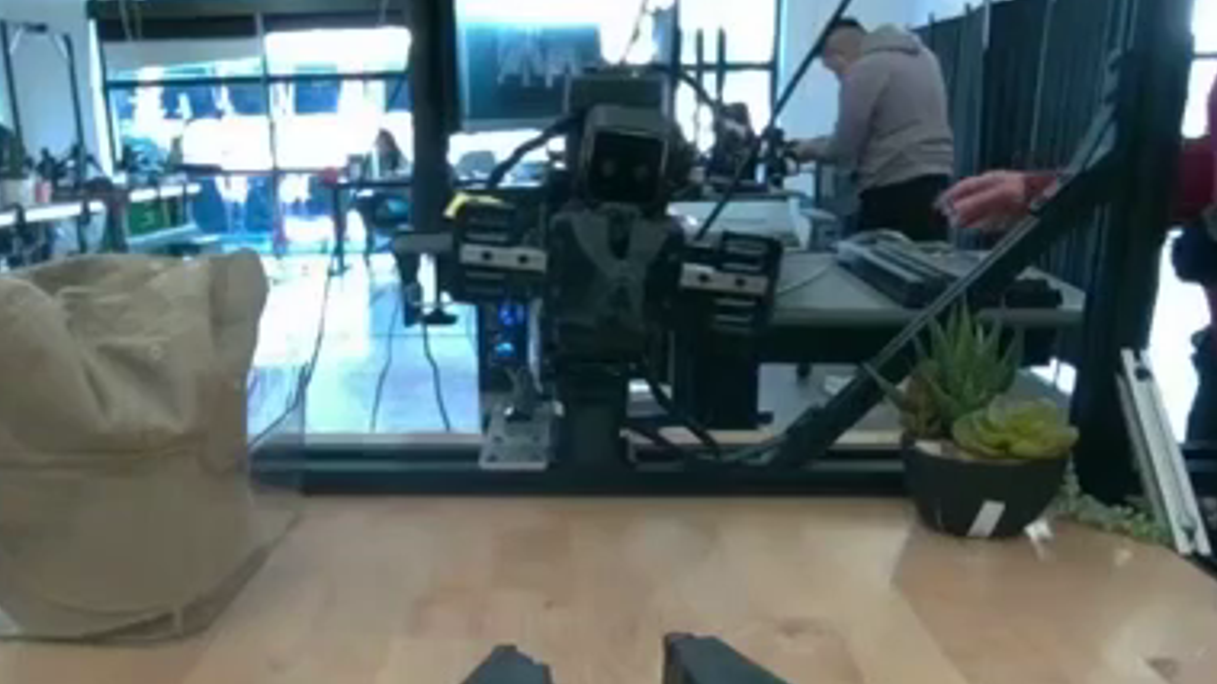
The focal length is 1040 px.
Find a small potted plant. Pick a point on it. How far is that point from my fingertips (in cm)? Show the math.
Where the fingertips would meet: pixel (596, 665), depth ~ 11.0 cm
Small potted plant: pixel (987, 438), depth ~ 65.6 cm
Forward = object depth - fingertip depth = 65.6 - 11.0 = 54.6 cm
Right of the fingertips ~ 29.9 cm
Down from the fingertips ~ -4.8 cm
Distance = sqrt(forward**2 + right**2 + down**2) = sqrt(54.6**2 + 29.9**2 + (-4.8)**2) = 62.4 cm
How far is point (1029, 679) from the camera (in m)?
0.492
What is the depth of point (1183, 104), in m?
0.665
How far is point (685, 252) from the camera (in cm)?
57.7
